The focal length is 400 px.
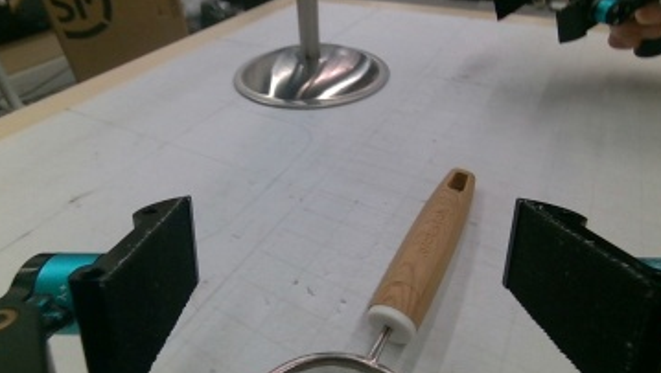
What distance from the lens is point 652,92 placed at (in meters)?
0.343

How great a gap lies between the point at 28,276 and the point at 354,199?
7.27 inches

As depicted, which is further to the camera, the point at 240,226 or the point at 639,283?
the point at 240,226

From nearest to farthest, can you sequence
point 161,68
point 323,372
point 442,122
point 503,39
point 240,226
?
1. point 323,372
2. point 240,226
3. point 442,122
4. point 161,68
5. point 503,39

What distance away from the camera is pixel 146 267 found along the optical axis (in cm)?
7.4

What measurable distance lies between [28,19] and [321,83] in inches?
95.34

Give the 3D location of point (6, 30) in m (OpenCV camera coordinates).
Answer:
(-1.673, -0.809, 1.978)

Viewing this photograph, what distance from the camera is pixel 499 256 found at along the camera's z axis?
0.668ft

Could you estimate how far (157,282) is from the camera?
0.256 feet

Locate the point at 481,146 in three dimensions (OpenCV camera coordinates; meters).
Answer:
(0.105, -0.028, 0.285)

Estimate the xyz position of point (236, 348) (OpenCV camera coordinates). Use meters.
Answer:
(-0.039, 0.068, 0.164)

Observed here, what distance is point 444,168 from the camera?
26.4 cm

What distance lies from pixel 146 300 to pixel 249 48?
42.2 cm

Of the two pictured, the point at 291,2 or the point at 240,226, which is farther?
the point at 291,2

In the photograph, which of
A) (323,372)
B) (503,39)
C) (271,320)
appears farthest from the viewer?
(503,39)

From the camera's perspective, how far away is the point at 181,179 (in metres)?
0.259

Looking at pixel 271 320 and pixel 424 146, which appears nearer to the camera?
pixel 271 320

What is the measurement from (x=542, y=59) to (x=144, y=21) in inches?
67.25

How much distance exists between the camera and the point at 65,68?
2.099 meters

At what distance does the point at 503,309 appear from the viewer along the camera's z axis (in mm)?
179

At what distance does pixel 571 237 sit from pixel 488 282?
11.9 cm

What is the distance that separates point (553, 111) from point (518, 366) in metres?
0.232

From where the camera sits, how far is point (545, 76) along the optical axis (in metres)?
0.374
